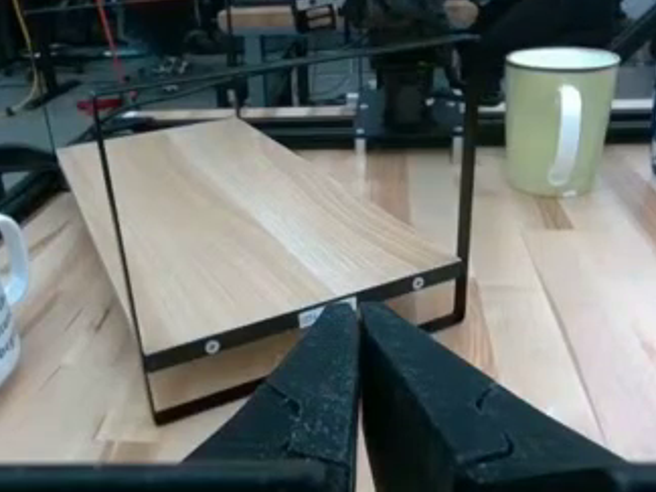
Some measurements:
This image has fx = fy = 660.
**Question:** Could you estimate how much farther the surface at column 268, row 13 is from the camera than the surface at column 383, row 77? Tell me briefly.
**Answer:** Roughly 121.4 cm farther from the camera.

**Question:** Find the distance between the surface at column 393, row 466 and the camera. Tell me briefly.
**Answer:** Close to 8.3 cm.

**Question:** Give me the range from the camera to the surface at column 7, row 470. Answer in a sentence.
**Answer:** I'd say 3.5 cm.

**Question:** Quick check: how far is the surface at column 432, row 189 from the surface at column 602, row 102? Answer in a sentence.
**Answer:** My estimate is 16.5 cm.

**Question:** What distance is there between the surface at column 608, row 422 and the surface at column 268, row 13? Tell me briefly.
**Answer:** Best guess: 181.9 cm.

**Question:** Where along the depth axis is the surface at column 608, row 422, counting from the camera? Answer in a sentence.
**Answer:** It's roughly 33.8 cm from the lens.

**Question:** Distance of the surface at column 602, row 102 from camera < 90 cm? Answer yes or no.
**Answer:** yes

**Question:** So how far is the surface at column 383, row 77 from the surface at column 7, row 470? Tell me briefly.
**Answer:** Around 72.8 cm.

